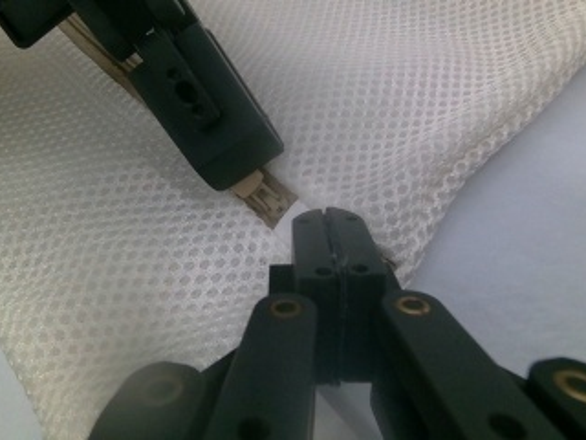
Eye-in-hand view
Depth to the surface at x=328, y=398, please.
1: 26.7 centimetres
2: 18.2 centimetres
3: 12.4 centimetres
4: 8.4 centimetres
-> 4
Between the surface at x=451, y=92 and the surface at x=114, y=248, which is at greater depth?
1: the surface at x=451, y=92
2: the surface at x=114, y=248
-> 1
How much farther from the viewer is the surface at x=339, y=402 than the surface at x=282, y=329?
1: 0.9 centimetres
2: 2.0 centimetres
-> 2
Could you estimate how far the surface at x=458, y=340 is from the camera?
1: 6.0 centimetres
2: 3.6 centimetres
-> 1
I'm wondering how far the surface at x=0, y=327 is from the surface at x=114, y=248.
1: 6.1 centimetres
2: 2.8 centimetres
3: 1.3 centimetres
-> 2
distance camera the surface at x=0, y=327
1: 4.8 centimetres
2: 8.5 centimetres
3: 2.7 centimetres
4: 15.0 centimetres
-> 2
